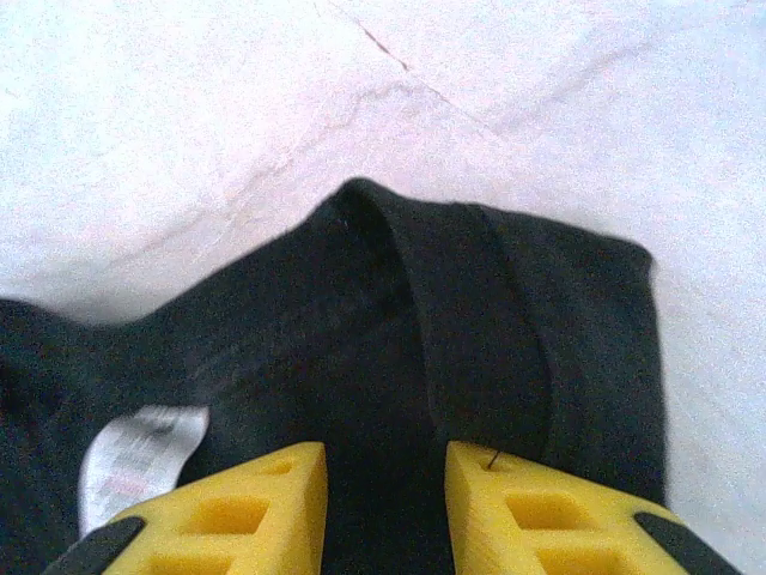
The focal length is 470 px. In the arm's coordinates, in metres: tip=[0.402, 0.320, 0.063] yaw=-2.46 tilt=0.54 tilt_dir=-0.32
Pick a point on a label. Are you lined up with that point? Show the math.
Label: at (138, 461)
Spot straight below the gripper: (404, 442)
Gap right in the image ≈ -0.063 m
Gap up in the image ≈ -0.006 m
Image right, in the arm's axes = (cos(yaw), sin(yaw)) = (cos(-2.46), sin(-2.46)) = (-0.777, -0.630)
Image up, in the arm's axes = (-sin(yaw), cos(yaw)) = (0.630, -0.777)
Move = gap right * image right + gap up * image up = -0.063 * (-0.777, -0.630) + (-0.006) * (0.630, -0.777) = (0.045, 0.044) m
Goal = tip + move = (0.402, 0.320) + (0.045, 0.044) = (0.447, 0.364) m
Distance to move = sqrt(0.045^2 + 0.044^2) = 0.063 m
Lined up (within 0.02 m)? 0.063 >= 0.02, so no
